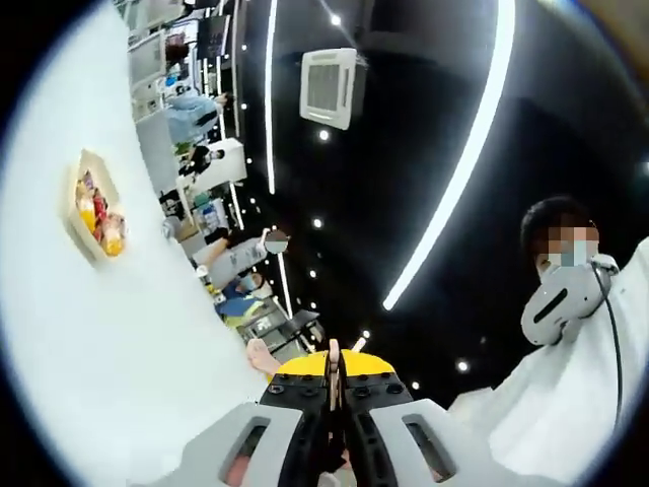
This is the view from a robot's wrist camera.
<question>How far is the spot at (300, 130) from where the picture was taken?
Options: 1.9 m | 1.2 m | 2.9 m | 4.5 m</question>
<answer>2.9 m</answer>
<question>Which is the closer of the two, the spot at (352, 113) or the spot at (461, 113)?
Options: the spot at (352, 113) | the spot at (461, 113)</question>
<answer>the spot at (461, 113)</answer>
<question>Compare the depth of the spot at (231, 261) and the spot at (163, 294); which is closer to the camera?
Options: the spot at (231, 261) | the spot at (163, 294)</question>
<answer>the spot at (163, 294)</answer>
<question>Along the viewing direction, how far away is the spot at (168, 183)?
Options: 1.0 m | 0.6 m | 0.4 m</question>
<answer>1.0 m</answer>
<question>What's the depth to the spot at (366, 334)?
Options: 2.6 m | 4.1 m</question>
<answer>4.1 m</answer>
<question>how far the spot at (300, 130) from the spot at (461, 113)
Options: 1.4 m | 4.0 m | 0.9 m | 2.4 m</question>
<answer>2.4 m</answer>
